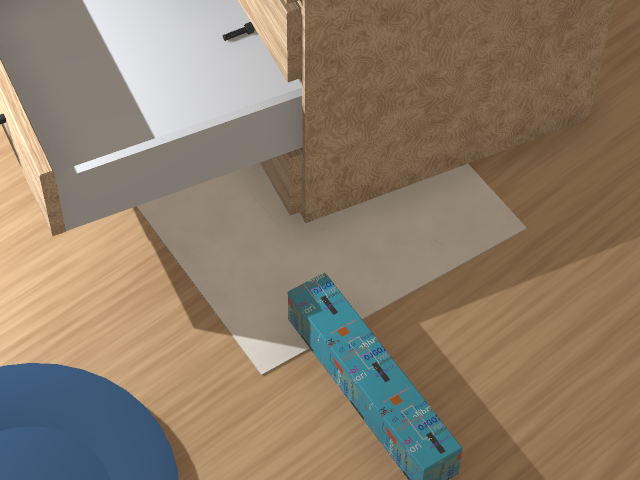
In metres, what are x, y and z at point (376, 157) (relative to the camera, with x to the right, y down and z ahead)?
(0.050, -0.073, 1.433)

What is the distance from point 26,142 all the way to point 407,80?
1.060 ft

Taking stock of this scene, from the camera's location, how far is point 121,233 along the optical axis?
57.39 inches

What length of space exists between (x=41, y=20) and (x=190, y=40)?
5.48 inches

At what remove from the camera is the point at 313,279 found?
1.372m

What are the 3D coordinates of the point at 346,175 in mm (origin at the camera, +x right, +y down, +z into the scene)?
(23, -57, 1434)

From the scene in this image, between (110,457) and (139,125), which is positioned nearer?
(110,457)

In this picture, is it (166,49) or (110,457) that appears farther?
(166,49)

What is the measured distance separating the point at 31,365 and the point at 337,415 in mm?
260

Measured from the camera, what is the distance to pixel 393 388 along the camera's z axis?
1.309 metres

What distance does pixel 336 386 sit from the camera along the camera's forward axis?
1.364 meters

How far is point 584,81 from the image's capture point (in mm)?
1486

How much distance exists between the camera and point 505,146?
1.511 m

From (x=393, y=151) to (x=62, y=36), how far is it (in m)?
0.318

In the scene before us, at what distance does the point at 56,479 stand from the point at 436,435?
1.013 ft

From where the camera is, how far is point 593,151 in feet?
4.978

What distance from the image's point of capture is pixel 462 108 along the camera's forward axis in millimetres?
1434

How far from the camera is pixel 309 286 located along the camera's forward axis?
53.85 inches

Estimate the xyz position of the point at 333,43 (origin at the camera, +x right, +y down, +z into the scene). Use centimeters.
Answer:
(1.1, -15.6, 128.8)

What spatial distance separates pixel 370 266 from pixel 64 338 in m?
0.275
